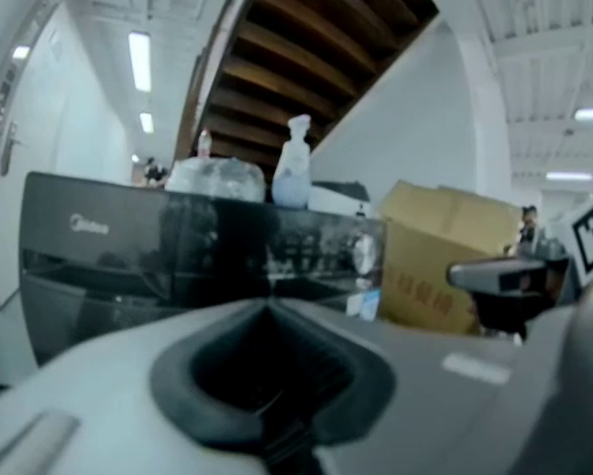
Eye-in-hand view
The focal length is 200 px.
Guess how far the spot at column 117, row 78 is from the lens. Give it in metres. Answer: 1.553m
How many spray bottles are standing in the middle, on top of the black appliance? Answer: Just one
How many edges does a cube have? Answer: A cube has twelve edges.
Taking 0.3m as the threshold, is the spot at column 124, row 243 beyond it from the camera? (Y/N) Answer: N
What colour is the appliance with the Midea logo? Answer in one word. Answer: Black
Need the closer of the spot at column 262, row 159 and the panel at pixel column 169, row 239 to the camera. Answer: the panel at pixel column 169, row 239
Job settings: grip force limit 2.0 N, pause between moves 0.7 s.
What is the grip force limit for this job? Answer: The grip force limit is 2.0 N.
When you look at this photo, can you tell me which of the two, the spot at column 325, row 16 or the spot at column 333, row 263, is positioned farther away from the camera that took it? Answer: the spot at column 325, row 16
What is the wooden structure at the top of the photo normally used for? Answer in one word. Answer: Climbing
